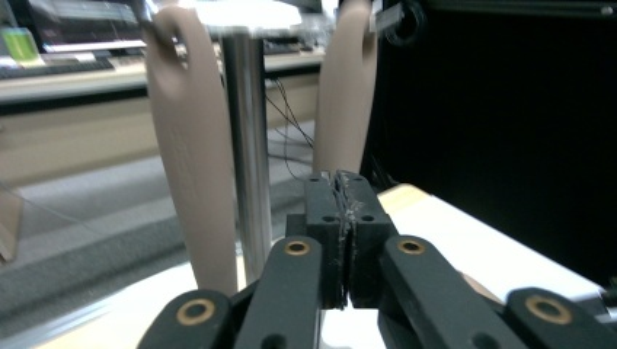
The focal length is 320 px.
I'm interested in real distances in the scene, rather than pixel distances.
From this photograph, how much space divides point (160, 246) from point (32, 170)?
604 mm

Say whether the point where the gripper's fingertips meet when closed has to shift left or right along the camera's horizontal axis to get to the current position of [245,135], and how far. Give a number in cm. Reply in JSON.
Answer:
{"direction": "left", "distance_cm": 4.0}

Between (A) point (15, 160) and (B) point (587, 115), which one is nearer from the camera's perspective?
(B) point (587, 115)

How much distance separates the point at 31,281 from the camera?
1.305 m

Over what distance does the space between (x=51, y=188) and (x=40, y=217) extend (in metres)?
0.304

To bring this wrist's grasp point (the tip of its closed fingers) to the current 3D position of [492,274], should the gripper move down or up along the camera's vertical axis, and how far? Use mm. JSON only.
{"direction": "down", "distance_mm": 158}

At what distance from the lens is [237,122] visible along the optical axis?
0.500 ft

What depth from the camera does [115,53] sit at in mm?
1613

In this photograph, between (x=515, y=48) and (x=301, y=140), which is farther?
(x=301, y=140)

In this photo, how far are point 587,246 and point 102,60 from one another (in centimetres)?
213.2

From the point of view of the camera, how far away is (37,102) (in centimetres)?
82.0

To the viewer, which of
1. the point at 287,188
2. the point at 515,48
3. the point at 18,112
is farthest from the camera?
the point at 287,188

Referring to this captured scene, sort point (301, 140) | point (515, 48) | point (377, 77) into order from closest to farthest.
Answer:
point (515, 48) < point (377, 77) < point (301, 140)

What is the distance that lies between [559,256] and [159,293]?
4.254 feet

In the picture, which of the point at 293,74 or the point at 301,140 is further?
the point at 301,140

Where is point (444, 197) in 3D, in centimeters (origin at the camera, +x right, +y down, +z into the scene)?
(63.3, 10.3, 146.1)

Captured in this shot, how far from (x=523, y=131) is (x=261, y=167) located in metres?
1.251

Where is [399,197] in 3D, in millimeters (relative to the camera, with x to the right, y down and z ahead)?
(215, 52, 742)

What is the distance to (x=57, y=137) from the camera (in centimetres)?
129.7

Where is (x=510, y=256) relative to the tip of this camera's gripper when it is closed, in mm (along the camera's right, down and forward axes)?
(350, 138, 444)

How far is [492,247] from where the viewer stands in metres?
0.576

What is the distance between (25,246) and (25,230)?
0.145m

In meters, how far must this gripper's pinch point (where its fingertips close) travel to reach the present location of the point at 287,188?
1.851

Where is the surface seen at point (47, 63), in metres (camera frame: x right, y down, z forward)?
(-1.168, -0.501, 1.404)

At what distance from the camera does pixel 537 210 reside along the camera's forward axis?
1140mm

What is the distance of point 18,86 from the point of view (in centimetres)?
111.3

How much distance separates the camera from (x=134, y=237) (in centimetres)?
154.9
